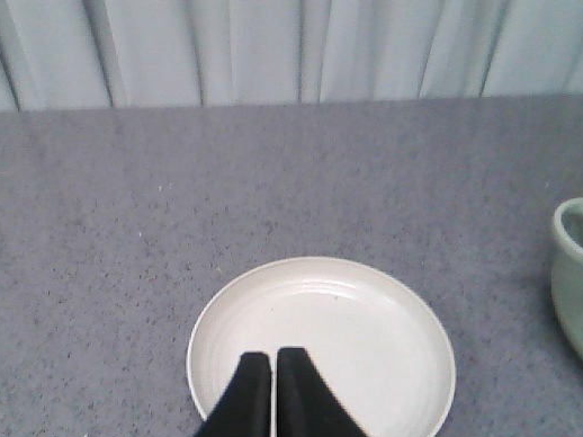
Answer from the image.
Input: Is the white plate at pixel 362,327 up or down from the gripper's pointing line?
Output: For pointing at the white plate at pixel 362,327, the required vertical shift in gripper coordinates is down.
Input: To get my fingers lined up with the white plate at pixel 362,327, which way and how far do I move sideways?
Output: The side offset from the fingertips to the white plate at pixel 362,327 works out to 8.3 centimeters right.
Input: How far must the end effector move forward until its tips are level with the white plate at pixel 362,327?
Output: Depth-wise, along the approach, the white plate at pixel 362,327 lies in front of the fingers by 29.9 centimeters.
